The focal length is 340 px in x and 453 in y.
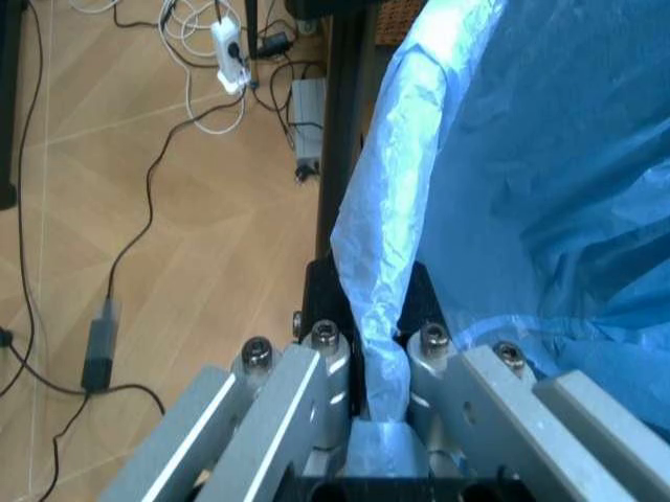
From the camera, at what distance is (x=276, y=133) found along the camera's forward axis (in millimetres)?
1125

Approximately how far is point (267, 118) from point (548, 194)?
1065mm

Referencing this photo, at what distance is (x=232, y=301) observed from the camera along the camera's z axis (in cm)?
91.7

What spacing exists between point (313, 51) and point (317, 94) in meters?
0.22

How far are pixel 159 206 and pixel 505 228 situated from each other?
1026 millimetres

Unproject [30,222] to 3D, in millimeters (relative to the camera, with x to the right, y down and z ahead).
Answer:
(-887, -62, 978)

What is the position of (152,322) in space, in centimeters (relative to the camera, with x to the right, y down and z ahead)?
(-48.0, 14.2, 88.8)

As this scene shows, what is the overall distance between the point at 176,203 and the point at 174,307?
0.25 m

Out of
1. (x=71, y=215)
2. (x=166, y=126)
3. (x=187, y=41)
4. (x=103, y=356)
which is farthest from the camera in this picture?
(x=187, y=41)

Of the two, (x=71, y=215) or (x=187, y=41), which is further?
(x=187, y=41)

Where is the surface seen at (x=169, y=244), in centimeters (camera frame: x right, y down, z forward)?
(-47.6, -1.4, 97.0)

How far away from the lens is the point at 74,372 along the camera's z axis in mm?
834

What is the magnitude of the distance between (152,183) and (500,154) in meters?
1.08

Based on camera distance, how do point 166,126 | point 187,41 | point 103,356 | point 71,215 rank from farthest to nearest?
point 187,41
point 166,126
point 71,215
point 103,356

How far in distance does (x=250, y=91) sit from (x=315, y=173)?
1.172ft

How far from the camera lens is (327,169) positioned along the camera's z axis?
437 millimetres

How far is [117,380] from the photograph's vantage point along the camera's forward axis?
83.3 cm

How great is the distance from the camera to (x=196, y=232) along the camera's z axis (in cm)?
98.6

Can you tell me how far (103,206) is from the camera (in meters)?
1.00

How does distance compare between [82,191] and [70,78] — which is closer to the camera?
[82,191]

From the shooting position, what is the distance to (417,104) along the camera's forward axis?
10.2 cm

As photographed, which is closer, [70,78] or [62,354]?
[62,354]

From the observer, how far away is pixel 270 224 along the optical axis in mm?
1005
